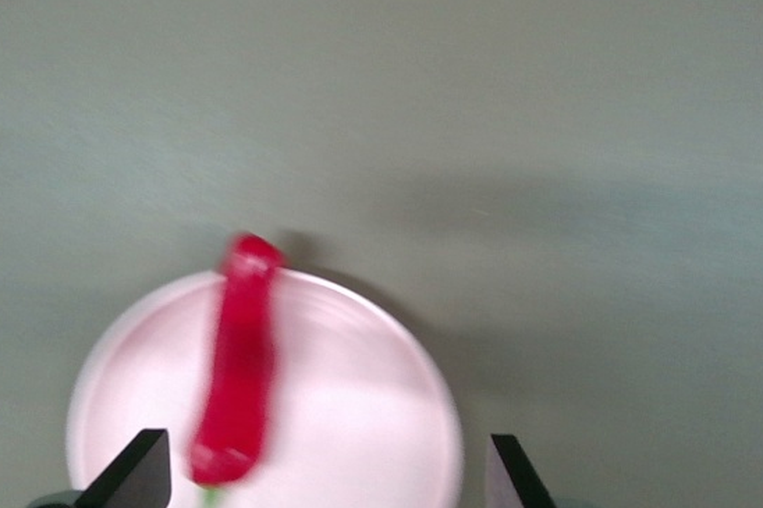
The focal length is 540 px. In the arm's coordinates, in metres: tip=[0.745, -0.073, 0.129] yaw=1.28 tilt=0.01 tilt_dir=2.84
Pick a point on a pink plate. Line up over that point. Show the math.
Pink plate: pixel (345, 505)
Spot straight below the gripper: (344, 358)
Gap right in the image ≈ -0.001 m
Gap up in the image ≈ -0.084 m
Image right, in the arm's axes = (cos(yaw), sin(yaw)) = (cos(1.28), sin(1.28)) = (0.287, 0.958)
Image up, in the arm's axes = (-sin(yaw), cos(yaw)) = (-0.958, 0.287)
Move = gap right × image right + gap up × image up = -0.001 × (0.287, 0.958) + (-0.084) × (-0.958, 0.287) = (0.080, -0.025) m
Target = tip + move = (0.745, -0.073) + (0.080, -0.025) = (0.825, -0.098) m
Distance to move = √(0.080² + (-0.025)²) = 0.084 m
Already lined up (within 0.02 m)? 0.084 ≥ 0.02, so no
